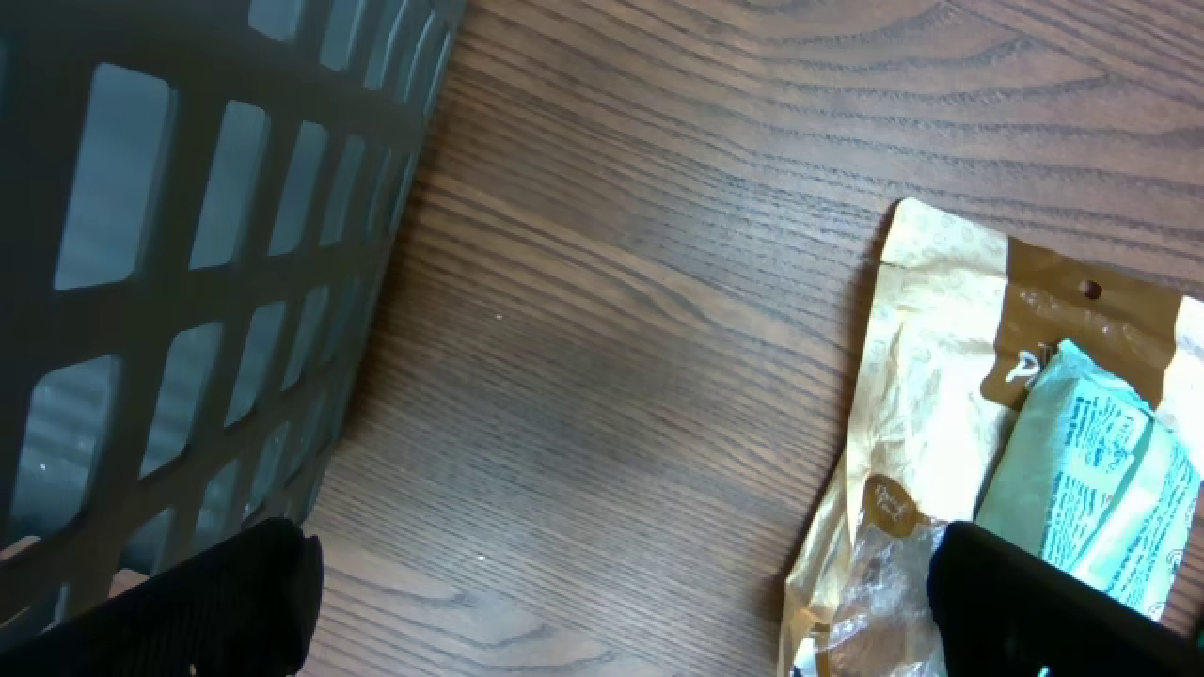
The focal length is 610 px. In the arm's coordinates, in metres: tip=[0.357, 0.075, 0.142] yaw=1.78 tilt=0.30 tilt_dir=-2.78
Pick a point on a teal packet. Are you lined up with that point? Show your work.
Teal packet: pixel (1093, 489)
Spot straight below the gripper: (619, 363)
Error right in the picture ≈ 0.153 m
Error up in the picture ≈ -0.028 m
Picture right, in the arm's axes = (cos(yaw), sin(yaw)) = (cos(1.78), sin(1.78)) = (-0.208, 0.978)
Picture up, in the arm's axes = (-sin(yaw), cos(yaw)) = (-0.978, -0.208)
Move = error right * picture right + error up * picture up = 0.153 * (-0.208, 0.978) + (-0.028) * (-0.978, -0.208) = (-0.004, 0.155) m
Goal = tip + move = (0.357, 0.075) + (-0.004, 0.155) = (0.353, 0.230) m
Length of the move = sqrt((-0.004)^2 + 0.155^2) = 0.155 m
Lined up (within 0.02 m)? 0.155 >= 0.02, so no
